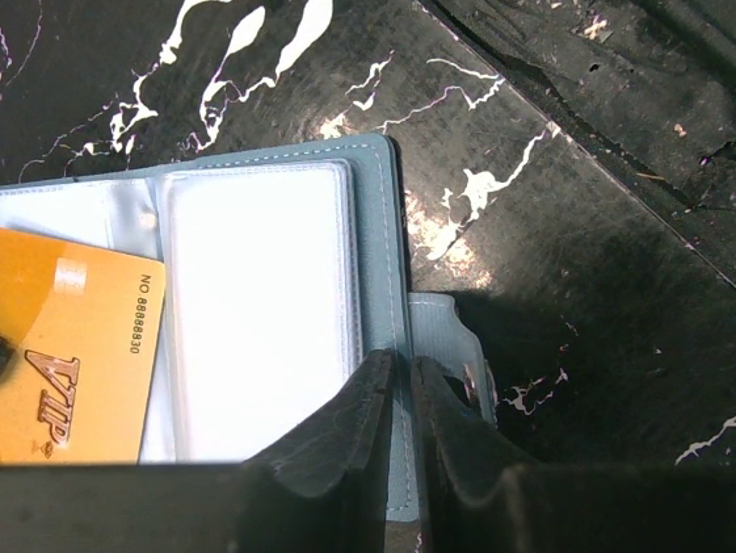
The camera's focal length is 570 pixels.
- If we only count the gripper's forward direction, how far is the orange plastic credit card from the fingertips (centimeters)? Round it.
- approximately 2 centimetres
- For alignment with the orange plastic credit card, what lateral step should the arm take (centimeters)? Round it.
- 10 centimetres to the left
